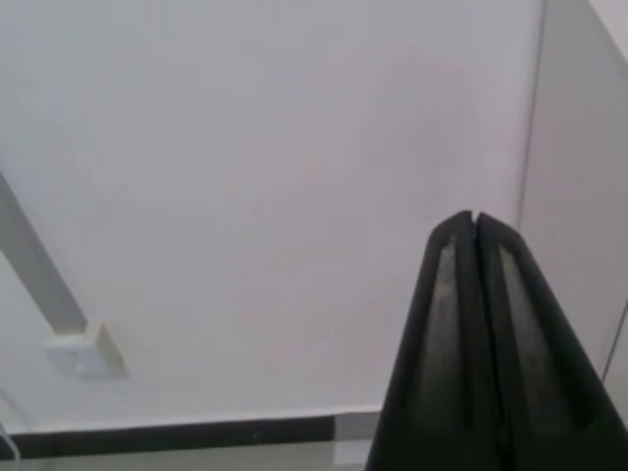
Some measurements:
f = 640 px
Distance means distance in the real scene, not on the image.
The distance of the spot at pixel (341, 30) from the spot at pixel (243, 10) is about 8.4 centimeters.
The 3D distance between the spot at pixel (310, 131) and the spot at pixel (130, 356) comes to 44.1 centimeters.
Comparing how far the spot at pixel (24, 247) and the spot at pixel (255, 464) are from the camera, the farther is the spot at pixel (255, 464).
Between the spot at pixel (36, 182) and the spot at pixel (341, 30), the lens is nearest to the spot at pixel (341, 30).
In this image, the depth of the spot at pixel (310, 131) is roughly 64.4 centimeters.
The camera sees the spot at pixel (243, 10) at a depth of 56.9 centimeters.
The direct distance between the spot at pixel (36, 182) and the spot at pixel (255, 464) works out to 54.1 centimeters.
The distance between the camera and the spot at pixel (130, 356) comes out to 90.4 centimeters.
